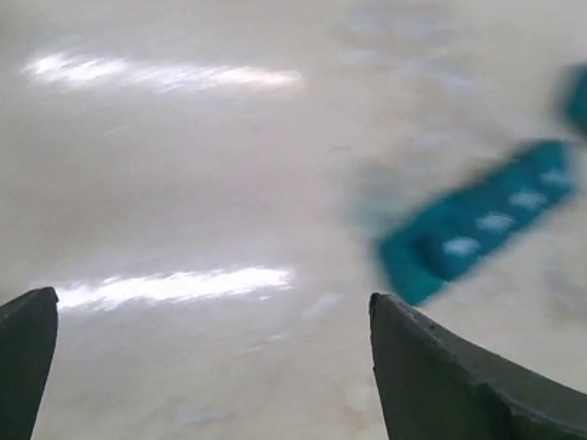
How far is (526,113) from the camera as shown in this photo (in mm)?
368

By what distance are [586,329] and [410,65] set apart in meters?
0.250

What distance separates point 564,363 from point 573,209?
11.3 centimetres

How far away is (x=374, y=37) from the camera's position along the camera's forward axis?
0.997ft

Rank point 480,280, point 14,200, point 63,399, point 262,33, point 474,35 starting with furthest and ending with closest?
point 480,280, point 474,35, point 262,33, point 63,399, point 14,200

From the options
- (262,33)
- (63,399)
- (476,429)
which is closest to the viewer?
(476,429)

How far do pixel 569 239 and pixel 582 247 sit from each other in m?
0.016

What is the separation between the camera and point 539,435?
0.068 m

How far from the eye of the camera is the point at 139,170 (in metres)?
0.250

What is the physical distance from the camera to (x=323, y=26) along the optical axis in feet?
0.943

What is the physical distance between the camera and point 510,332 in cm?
38.9

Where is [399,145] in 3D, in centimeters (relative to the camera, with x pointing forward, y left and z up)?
(32.1, -5.9, 4.3)

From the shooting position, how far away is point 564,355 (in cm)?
42.1

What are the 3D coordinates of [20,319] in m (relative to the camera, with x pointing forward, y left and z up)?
(0.117, 0.060, -0.022)

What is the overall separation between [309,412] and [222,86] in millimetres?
185

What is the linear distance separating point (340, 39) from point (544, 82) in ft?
0.521

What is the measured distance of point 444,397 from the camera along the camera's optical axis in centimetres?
9.6

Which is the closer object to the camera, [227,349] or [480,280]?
[227,349]

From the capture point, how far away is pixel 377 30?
30.4cm

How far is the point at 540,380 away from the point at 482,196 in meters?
0.248

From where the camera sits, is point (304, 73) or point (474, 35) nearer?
point (304, 73)

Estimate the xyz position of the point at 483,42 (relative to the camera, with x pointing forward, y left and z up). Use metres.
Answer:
(0.342, -0.113, 0.107)
